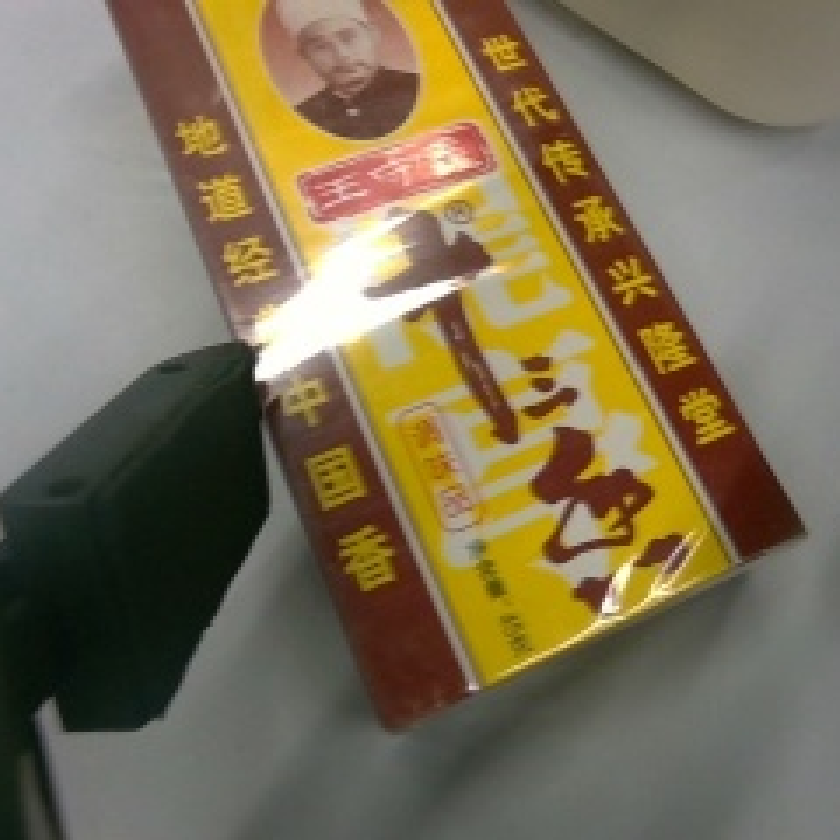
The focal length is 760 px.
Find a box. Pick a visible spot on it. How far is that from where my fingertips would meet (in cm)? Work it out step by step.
Where the fingertips would meet: pixel (544, 387), depth: about 10.8 cm
Box: pixel (533, 481), depth: about 9.6 cm
Ahead = object depth - fingertip depth = 9.6 - 10.8 = -1.2 cm
Right of the fingertips: about -0.2 cm
Down from the fingertips: about 1.2 cm
Total distance = sqrt(ahead^2 + right^2 + down^2) = sqrt((-1.2)^2 + (-0.2)^2 + 1.2^2) = 1.7 cm
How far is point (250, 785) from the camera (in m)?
0.102
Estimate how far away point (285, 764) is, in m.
0.103
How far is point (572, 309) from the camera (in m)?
0.105
